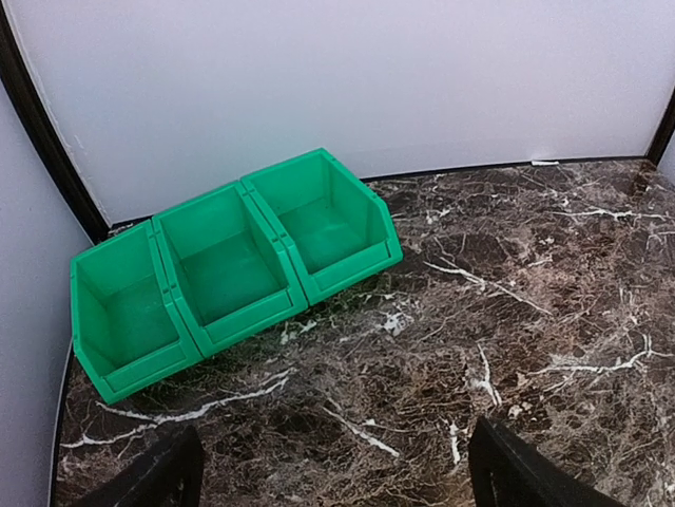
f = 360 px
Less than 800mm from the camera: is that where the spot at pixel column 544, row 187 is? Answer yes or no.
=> yes
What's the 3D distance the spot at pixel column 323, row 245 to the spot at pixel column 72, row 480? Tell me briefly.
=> Somewhere around 416mm.
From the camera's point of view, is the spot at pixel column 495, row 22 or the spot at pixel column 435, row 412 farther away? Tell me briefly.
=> the spot at pixel column 495, row 22
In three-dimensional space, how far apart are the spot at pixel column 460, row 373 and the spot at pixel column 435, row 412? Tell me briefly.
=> Looks like 50mm.
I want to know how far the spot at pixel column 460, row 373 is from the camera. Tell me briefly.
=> 335mm.
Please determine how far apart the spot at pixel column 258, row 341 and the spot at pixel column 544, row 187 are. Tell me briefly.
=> Roughly 496mm in a straight line.
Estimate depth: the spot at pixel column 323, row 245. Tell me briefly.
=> Looks like 461mm.
